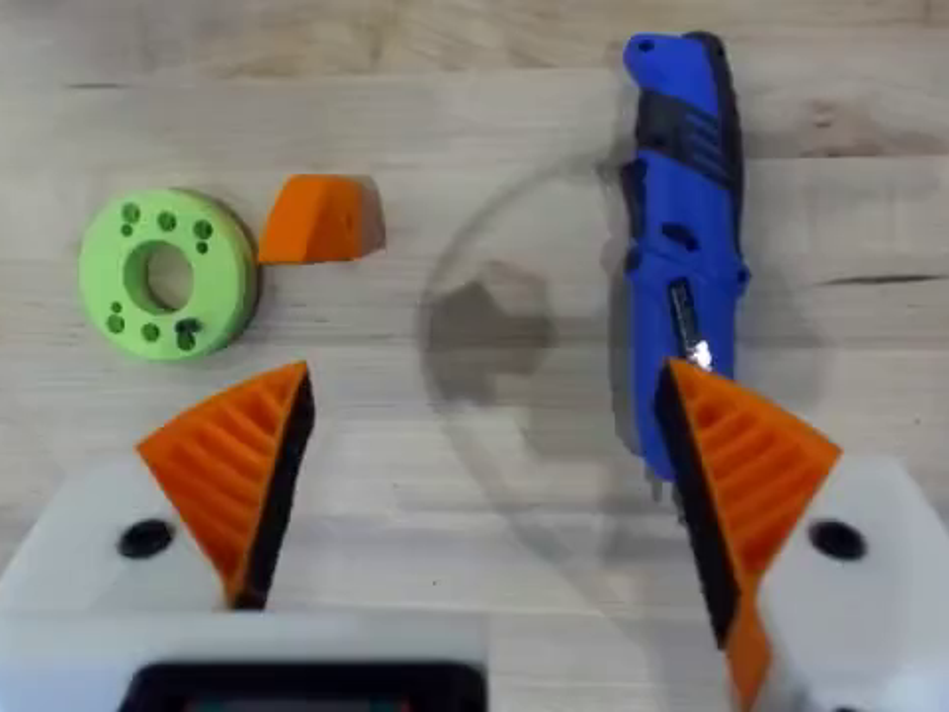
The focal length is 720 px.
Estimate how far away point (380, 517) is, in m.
0.393
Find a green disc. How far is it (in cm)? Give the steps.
Pixel: (155, 218)
Endpoints: (80, 275), (258, 275)
Size in pixels = 258 - 80 = 178 px
Physical size ≈ 9.1 cm
Distance = focal length · physical size / size in pixels = 720 · 9.1 / 178 = 36.8 cm
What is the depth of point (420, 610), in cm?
39.9
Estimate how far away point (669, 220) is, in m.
0.318
